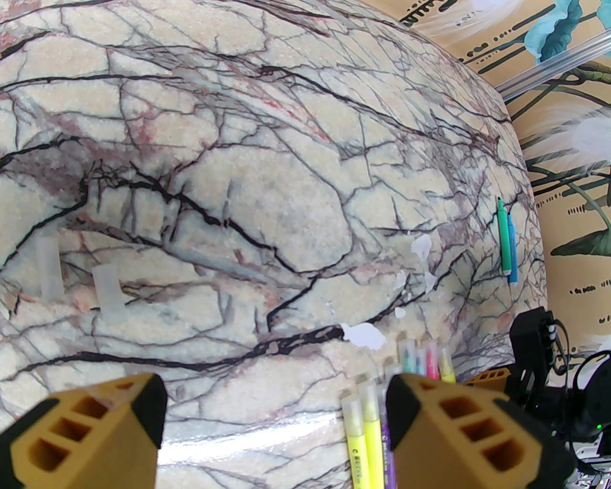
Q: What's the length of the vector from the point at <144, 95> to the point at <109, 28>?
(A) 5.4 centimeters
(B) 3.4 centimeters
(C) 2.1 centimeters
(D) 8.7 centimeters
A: D
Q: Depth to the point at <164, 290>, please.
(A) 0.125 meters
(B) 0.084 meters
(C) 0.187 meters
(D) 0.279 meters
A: C
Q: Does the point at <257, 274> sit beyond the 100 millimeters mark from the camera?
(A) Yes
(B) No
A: A
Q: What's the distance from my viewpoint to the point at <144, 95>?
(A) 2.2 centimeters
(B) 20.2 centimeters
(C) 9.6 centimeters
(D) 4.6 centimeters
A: B
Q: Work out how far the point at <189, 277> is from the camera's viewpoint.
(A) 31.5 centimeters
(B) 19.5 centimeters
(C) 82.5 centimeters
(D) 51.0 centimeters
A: B
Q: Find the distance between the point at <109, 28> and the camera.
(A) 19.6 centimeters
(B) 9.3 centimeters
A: A
